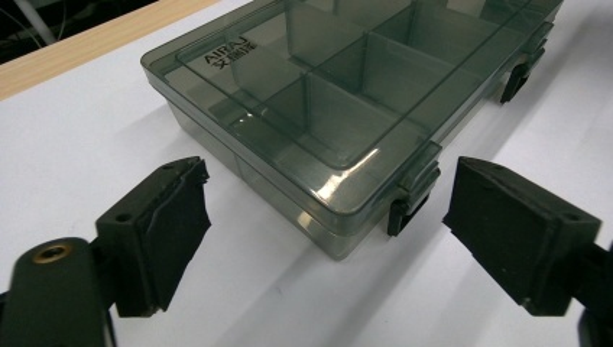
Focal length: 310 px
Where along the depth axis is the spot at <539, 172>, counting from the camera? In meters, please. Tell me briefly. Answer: The camera sees the spot at <539, 172> at a depth of 0.160 m.
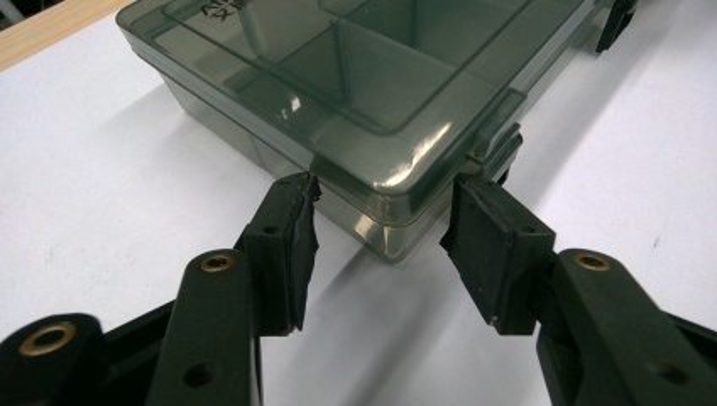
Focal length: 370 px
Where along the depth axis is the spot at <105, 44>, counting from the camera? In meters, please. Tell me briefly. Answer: The camera sees the spot at <105, 44> at a depth of 0.210 m.
